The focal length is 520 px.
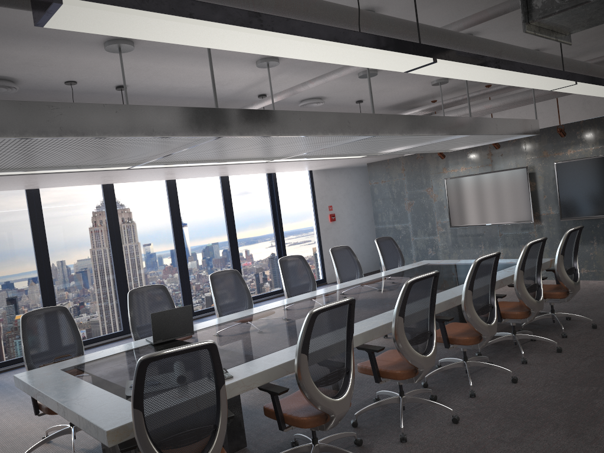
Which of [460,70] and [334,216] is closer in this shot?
[460,70]

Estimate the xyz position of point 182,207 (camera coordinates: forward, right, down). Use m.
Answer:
(9.52, -2.17, -0.34)

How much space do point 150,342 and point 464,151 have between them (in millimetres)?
7175

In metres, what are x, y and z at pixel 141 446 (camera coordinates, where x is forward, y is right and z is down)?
(2.57, -0.79, 1.08)

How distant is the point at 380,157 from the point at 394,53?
7.71 meters

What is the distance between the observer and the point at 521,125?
21.1ft

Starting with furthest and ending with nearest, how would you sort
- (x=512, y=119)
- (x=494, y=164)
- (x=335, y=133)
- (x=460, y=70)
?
(x=494, y=164) > (x=512, y=119) > (x=335, y=133) > (x=460, y=70)

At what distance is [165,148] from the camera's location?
3.87 metres

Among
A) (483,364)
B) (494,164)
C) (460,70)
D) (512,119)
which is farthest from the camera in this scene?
(494,164)

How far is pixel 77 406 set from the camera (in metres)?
3.12

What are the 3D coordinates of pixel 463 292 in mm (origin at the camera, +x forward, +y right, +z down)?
(4408, 1365, 554)

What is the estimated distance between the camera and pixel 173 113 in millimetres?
3282

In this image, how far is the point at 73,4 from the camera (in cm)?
160

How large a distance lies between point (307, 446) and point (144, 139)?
7.47ft

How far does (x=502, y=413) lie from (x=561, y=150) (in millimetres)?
5851

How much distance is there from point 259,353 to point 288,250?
727 centimetres

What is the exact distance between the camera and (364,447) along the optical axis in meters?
3.72

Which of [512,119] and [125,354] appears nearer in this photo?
[125,354]

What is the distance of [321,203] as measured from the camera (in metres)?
11.7

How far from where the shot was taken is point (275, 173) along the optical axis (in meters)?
10.9

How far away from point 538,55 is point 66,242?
697cm

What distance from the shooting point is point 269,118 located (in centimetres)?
379

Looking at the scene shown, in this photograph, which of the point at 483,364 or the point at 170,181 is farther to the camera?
the point at 170,181
